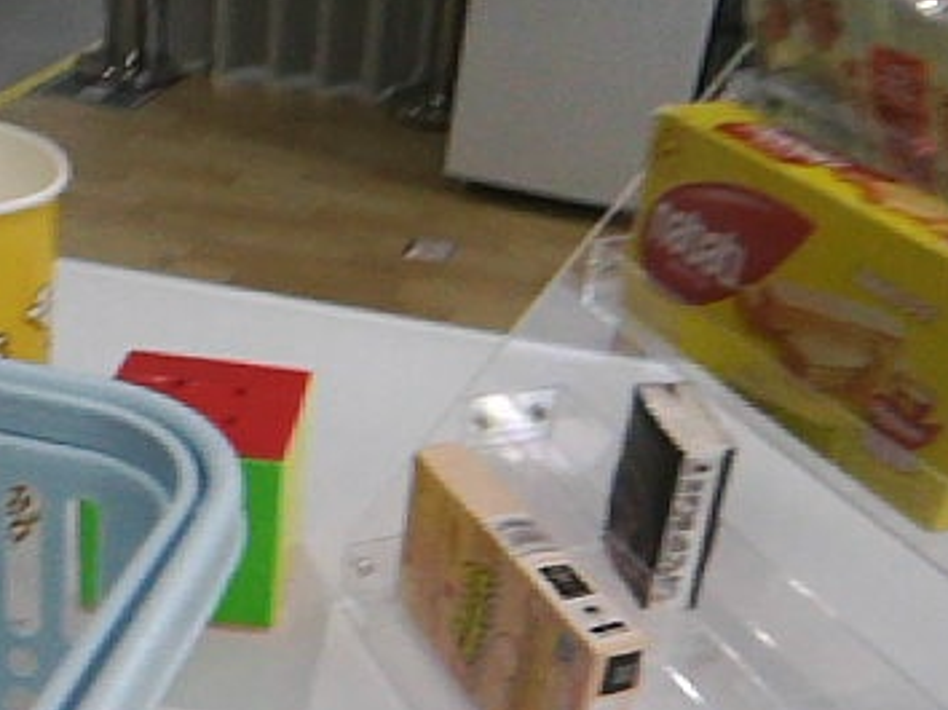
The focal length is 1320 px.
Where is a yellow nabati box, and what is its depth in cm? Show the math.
Pixel: (914, 336)
Endpoints: (783, 423), (897, 180)
Span in the image = sqrt((897 - 783)^2 + (423 - 180)^2) = 268 px
Real span: about 9.4 cm
Distance from the camera = focal length * real span / span in the image = 1320 * 9.4 / 268 = 46.3 cm
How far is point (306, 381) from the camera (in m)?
0.621
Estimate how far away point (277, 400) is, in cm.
60.3
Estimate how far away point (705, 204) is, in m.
0.522
